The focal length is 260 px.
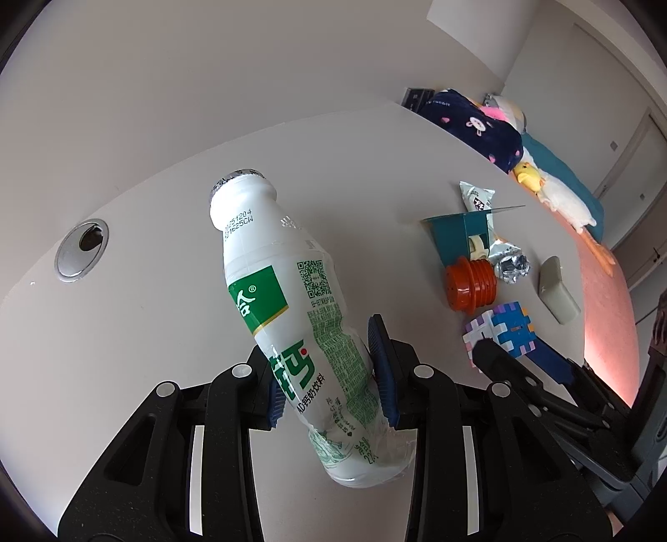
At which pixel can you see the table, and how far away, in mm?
[167, 187], 190 mm

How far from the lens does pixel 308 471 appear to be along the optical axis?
10.4 centimetres

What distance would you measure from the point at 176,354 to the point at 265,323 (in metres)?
0.095

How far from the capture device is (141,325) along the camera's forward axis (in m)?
0.124

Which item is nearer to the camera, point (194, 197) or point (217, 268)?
point (217, 268)

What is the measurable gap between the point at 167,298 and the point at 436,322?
18.6 centimetres

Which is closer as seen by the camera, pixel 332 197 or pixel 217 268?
pixel 217 268

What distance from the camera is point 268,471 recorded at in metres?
0.099

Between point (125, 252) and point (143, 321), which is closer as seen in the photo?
point (143, 321)

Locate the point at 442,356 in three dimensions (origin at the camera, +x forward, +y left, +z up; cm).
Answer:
(16.0, -7.5, -6.3)

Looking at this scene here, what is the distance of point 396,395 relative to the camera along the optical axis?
7.0 cm

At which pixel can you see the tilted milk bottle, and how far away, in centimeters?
[292,317], 7.3 centimeters

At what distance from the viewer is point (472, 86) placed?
0.851 metres

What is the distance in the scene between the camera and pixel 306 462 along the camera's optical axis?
106 mm

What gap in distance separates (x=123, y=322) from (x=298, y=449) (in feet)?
0.432

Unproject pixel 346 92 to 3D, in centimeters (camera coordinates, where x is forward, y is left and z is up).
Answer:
(33.9, -1.8, 27.3)

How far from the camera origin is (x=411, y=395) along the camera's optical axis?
0.231 feet

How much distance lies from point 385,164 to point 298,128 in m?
0.121

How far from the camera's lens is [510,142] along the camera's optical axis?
47.6 cm
